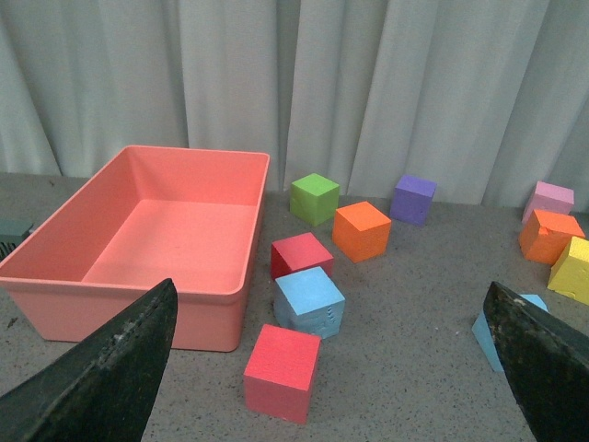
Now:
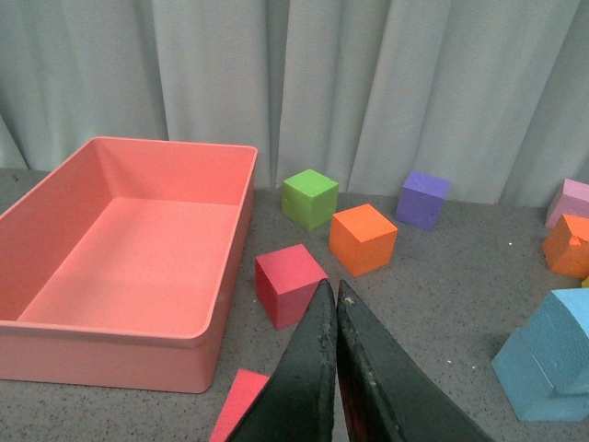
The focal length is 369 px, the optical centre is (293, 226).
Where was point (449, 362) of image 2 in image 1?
[436, 328]
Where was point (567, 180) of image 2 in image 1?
[539, 182]
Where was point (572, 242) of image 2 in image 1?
[541, 232]
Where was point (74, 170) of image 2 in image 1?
[111, 173]
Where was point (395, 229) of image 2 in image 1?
[389, 221]
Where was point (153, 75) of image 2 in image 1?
[177, 92]
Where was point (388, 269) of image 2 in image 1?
[384, 257]
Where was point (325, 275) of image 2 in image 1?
[331, 256]
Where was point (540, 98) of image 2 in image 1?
[513, 111]
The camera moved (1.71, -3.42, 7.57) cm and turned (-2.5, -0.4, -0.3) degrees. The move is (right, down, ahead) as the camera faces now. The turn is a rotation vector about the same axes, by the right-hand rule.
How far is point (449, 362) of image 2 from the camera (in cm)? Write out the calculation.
Match in image 1: (436, 328)
Lens distortion: small
With the camera's turn undone = (436, 328) rotated by (2.5, 0.4, 0.3) degrees = (437, 312)
Shift in y = 312 - 362 = -50 px
Pixels from centre = 312 - 226 = 86 px
Depth = (focal length × move down - pixels from centre × move ahead) / shift = (369 × (-3.42) - 86 × 7.57) / (-50) = (-1261.98 - 651.02) / (-50) = -1913 / (-50) = 38.3 cm
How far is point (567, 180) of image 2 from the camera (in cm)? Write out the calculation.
Match in image 1: (539, 182)
Lens distortion: small
With the camera's turn undone = (539, 182) rotated by (2.5, 0.4, 0.3) degrees = (545, 167)
Shift in x = 545 - 567 = -22 px
Pixels from centre = 545 - 293 = 252 px
Depth = (focal length × move right - pixels from centre × move ahead) / shift = (369 × 1.71 - 252 × 7.57) / (-22) = (630.99 - 1907.64) / (-22) = -1276.65 / (-22) = 58.0 cm
